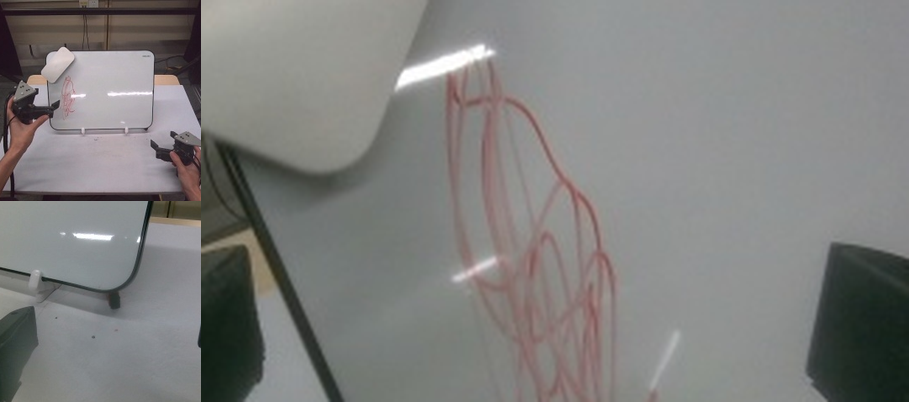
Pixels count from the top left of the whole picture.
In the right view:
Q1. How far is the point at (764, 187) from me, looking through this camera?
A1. 24.3 centimetres

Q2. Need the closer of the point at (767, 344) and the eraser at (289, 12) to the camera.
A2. the eraser at (289, 12)

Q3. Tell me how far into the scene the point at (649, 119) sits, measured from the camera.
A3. 21.8 centimetres

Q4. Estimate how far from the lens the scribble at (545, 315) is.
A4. 19.2 centimetres

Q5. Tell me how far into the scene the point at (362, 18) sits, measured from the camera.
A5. 17.1 centimetres

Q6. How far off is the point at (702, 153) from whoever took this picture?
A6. 22.9 centimetres

